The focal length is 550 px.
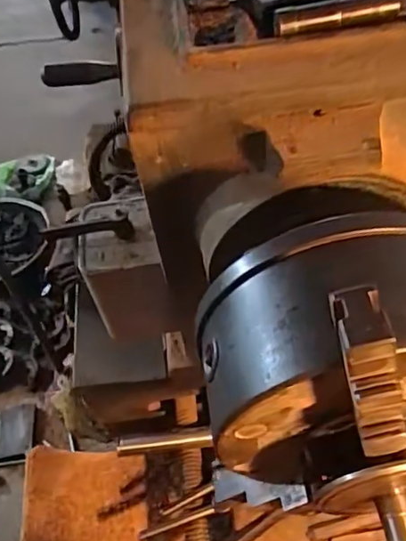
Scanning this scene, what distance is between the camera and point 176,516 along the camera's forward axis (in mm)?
664

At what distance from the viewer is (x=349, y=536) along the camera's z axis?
63.9 centimetres

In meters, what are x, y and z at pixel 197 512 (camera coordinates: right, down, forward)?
(-0.007, 0.300, 0.666)

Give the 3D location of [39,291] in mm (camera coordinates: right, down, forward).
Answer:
(-469, 63, 1629)

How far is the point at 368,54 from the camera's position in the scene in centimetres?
37.1

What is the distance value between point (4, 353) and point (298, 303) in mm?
1347

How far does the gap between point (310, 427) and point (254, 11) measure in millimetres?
290

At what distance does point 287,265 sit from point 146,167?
14.8 cm

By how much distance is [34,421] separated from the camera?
54.61 inches

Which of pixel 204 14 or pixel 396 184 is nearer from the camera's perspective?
pixel 396 184

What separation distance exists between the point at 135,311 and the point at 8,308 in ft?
3.684

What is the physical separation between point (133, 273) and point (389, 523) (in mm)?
318

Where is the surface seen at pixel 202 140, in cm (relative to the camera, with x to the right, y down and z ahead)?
(0.0, -8.9, 38.1)

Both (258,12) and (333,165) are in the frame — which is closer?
(333,165)

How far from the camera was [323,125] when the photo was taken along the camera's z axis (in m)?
0.361

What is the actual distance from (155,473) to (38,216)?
118.4 centimetres

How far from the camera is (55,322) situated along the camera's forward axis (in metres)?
1.545

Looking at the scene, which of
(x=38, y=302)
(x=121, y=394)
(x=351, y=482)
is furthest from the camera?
(x=38, y=302)

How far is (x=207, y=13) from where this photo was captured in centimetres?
40.9

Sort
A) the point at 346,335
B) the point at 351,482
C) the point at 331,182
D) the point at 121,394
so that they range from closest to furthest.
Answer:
the point at 346,335
the point at 351,482
the point at 331,182
the point at 121,394

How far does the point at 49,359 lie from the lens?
1.486m

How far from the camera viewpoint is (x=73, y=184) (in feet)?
6.054

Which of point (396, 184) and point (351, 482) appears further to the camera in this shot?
point (396, 184)
